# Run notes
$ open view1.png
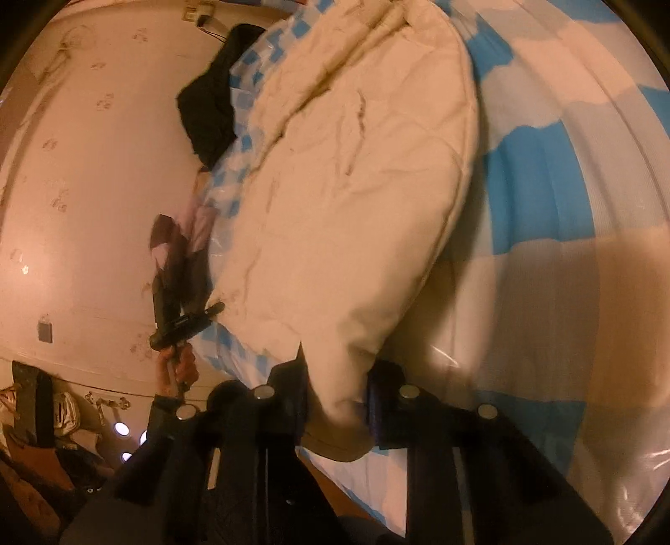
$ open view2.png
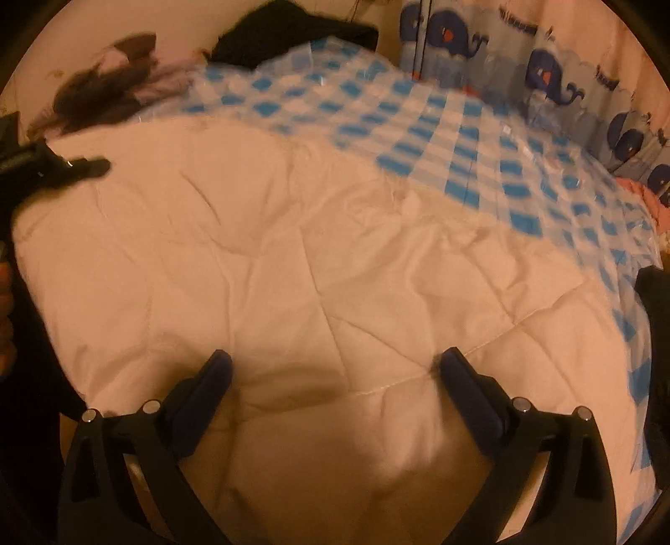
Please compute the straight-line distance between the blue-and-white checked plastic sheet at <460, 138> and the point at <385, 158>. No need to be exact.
11 inches.
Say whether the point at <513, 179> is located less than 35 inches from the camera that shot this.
Yes.
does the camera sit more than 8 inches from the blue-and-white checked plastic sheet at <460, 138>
Yes.
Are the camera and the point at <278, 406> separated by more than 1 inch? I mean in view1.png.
Yes.
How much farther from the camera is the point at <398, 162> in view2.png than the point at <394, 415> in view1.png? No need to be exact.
12 inches.
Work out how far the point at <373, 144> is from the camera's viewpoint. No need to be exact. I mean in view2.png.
17 inches.
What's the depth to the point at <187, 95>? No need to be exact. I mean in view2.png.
15 inches.
